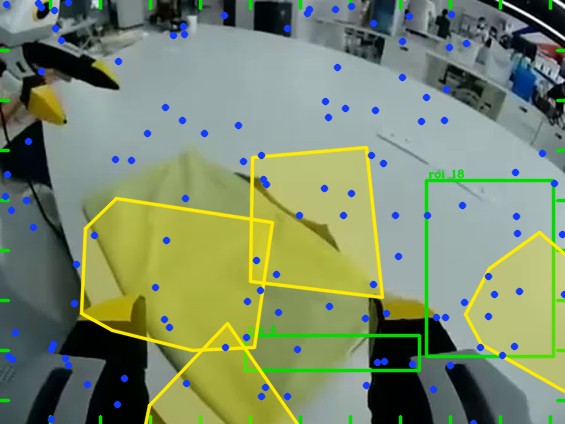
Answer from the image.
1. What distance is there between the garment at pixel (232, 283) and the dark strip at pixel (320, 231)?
~5.0 inches
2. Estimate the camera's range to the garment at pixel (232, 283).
~10.8 inches
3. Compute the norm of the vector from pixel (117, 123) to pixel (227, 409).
~22.3 inches
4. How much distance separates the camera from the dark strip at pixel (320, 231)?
~13.1 inches
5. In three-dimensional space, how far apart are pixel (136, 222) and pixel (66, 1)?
~273.8 inches
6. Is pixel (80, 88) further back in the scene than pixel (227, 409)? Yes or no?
yes
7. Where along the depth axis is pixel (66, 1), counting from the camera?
~119.3 inches
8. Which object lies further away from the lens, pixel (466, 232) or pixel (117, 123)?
pixel (117, 123)
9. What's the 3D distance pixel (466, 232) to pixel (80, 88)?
~42.8 inches
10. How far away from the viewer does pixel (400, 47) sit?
~72.5 inches
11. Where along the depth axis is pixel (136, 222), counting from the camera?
~12.3 inches
